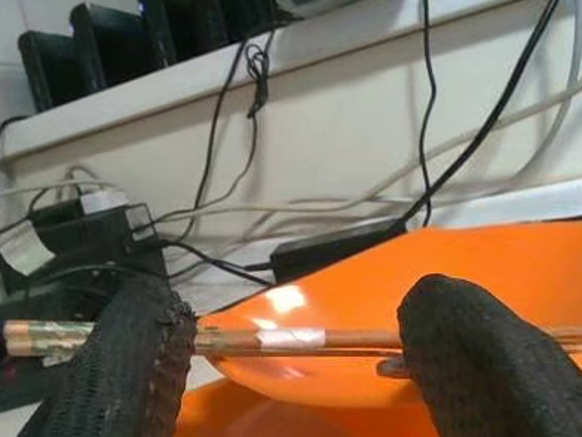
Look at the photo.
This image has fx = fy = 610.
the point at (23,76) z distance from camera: 83 cm.
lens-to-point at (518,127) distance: 56 cm.
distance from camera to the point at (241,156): 65 cm.
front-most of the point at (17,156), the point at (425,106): The point at (425,106).
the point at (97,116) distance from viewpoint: 68 cm.
